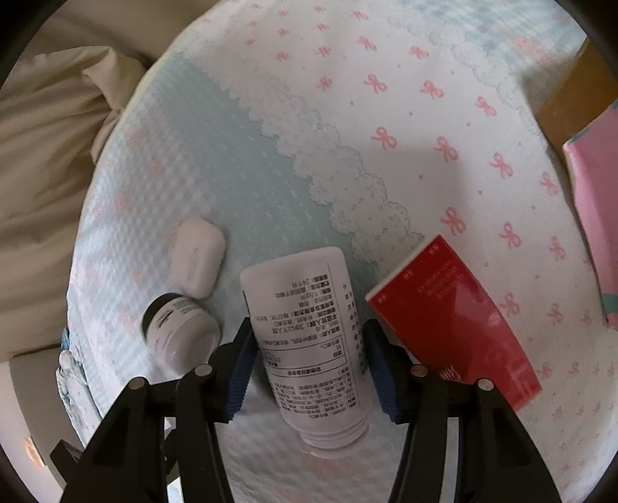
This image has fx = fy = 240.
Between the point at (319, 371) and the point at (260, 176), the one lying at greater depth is the point at (260, 176).
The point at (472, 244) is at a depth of 10.0 cm.
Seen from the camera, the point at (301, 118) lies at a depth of 13.2 cm.
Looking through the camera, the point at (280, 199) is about 14.1 cm away.
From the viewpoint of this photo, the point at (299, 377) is 9.1 cm away.
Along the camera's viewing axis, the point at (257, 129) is 14.5 cm out.
